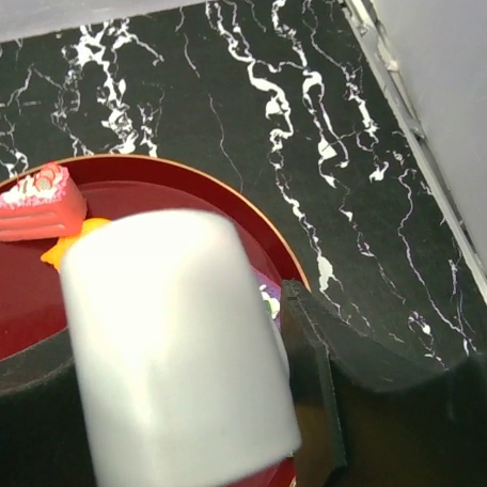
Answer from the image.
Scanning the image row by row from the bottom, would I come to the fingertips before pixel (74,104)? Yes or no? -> Yes
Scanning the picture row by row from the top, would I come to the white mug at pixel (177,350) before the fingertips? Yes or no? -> No
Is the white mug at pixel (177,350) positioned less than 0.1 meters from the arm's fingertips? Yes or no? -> Yes
